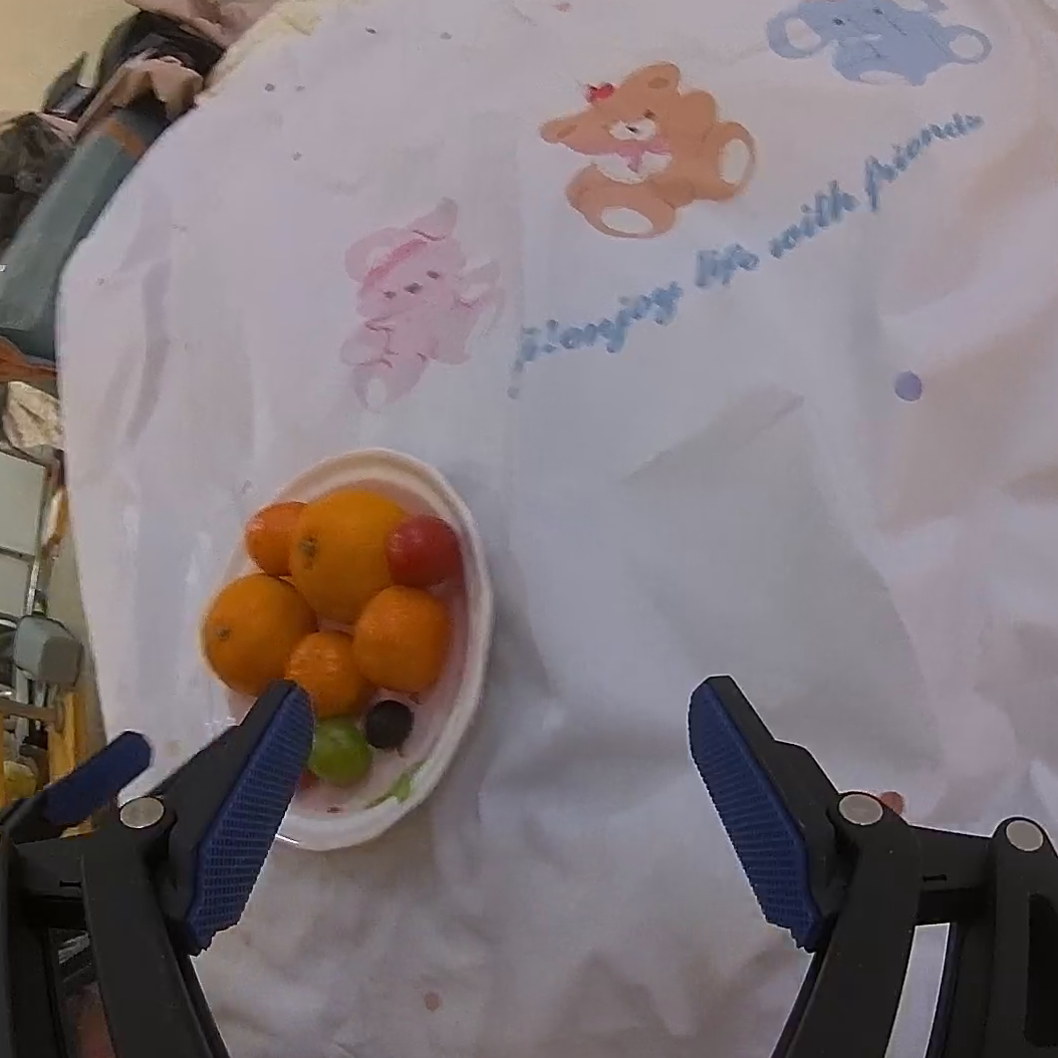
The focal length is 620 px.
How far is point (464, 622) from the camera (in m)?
0.26
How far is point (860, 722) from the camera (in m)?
0.16
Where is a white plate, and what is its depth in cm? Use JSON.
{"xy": [326, 816], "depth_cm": 25.5}
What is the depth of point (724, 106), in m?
0.25
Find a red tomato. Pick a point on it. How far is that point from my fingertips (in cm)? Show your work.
Where the fingertips would meet: at (506, 697), depth ≈ 12.9 cm
Red tomato: at (422, 549), depth ≈ 24.5 cm
Forward = object depth − fingertip depth = 24.5 − 12.9 = 11.6 cm
Right of the fingertips ≈ -3.3 cm
Down from the fingertips ≈ -2.7 cm
Distance = √(forward² + right² + down²) = √(11.6² + (-3.3)² + (-2.7)²) = 12.4 cm
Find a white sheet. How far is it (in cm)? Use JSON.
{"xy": [979, 477], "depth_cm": 15.8}
